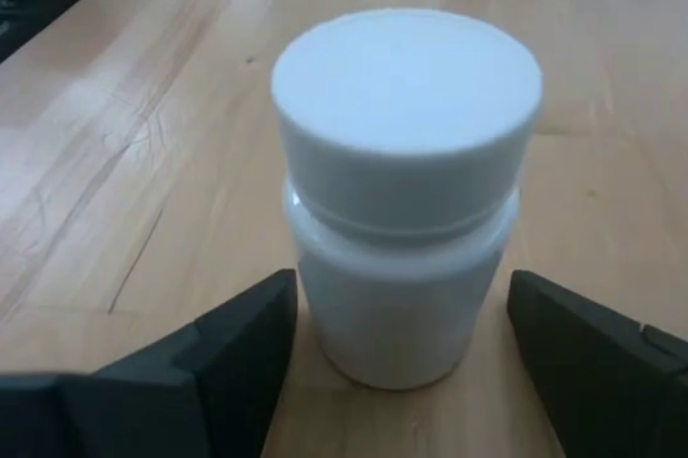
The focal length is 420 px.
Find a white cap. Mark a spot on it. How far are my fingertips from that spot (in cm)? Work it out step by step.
Where the fingertips would meet: pixel (409, 295), depth ≈ 10.9 cm
White cap: pixel (409, 84), depth ≈ 5.5 cm
Ahead = object depth - fingertip depth = 5.5 - 10.9 = -5.4 cm
Right of the fingertips ≈ -0.5 cm
Down from the fingertips ≈ -3.7 cm
Distance = √(ahead² + right² + down²) = √((-5.4)² + (-0.5)² + (-3.7)²) = 6.6 cm
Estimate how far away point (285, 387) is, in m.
0.102
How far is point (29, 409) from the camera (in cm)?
3.4
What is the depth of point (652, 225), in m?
0.130
